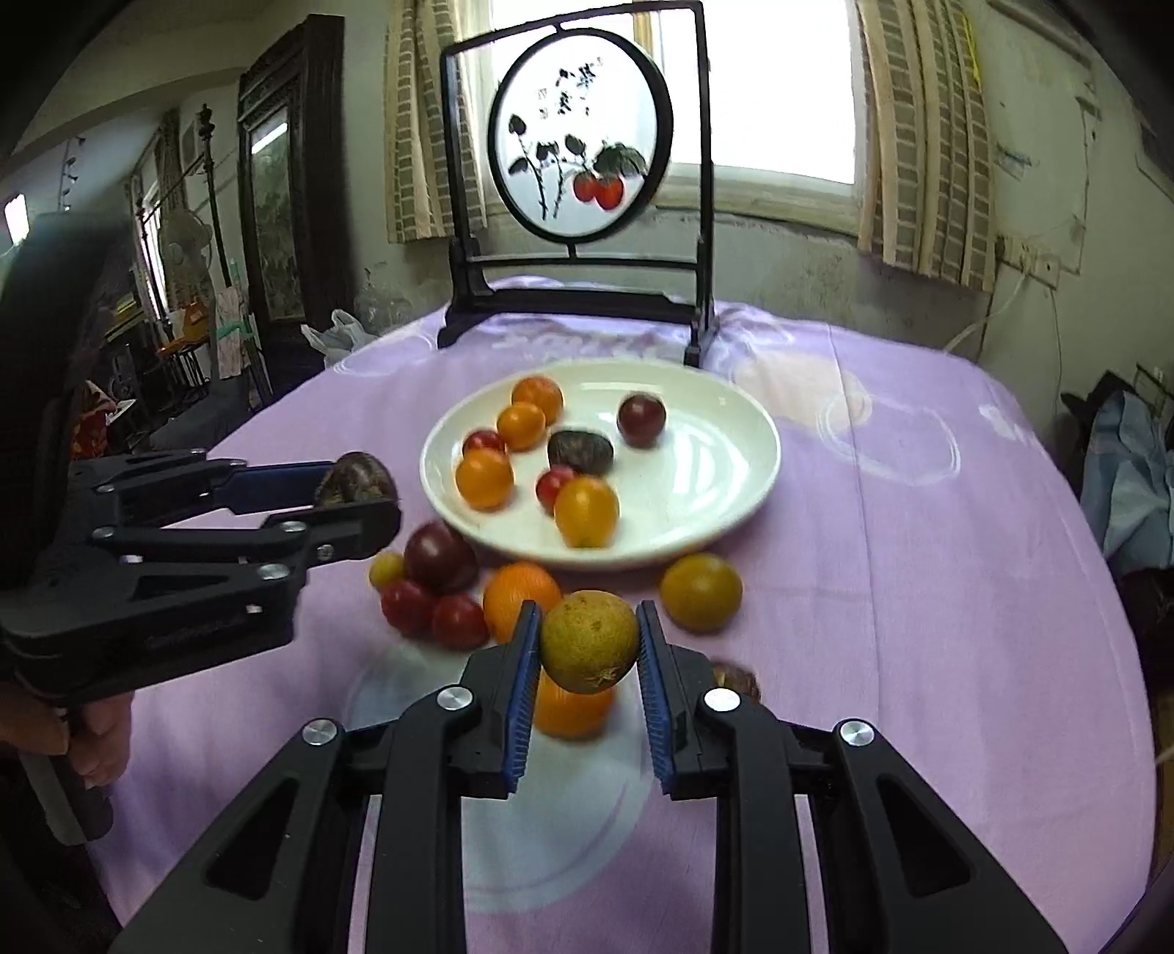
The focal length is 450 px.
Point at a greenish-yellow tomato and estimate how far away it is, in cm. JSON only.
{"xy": [700, 591], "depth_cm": 21.0}
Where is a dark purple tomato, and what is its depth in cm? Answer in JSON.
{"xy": [439, 557], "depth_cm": 23.3}
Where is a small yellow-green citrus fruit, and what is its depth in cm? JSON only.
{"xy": [588, 641], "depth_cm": 10.2}
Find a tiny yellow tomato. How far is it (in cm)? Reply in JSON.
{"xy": [386, 569], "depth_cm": 24.1}
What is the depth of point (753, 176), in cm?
83.0
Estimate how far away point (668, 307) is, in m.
0.504
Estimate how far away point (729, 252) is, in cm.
96.0
